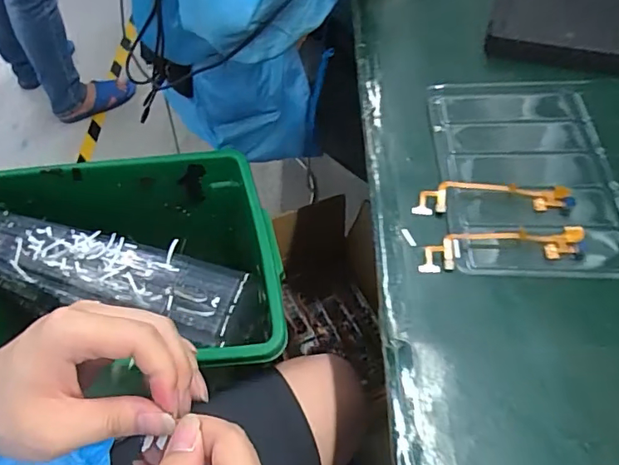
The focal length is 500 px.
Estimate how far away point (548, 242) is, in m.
0.399
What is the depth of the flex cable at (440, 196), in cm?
43.1
